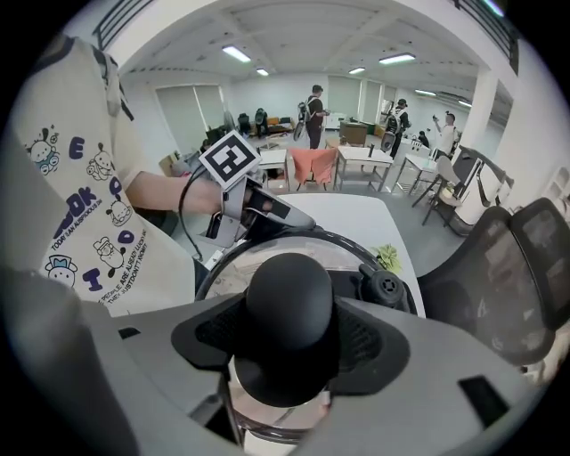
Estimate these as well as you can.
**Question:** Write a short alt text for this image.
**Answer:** Fisheye view from a gripper camera in a bright room with white tables, chairs and several people.

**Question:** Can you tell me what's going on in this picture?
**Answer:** A person in a cream cartoon-print T-shirt stands at a white table with a device bearing a black-and-white square marker at their hand, while other people stand among tables and chairs in the background.

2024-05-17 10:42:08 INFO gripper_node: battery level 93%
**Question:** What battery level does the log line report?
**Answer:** 93%

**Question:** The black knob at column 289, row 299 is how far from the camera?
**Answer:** 7.4 cm

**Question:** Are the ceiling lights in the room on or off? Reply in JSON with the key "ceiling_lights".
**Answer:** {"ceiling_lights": "on"}

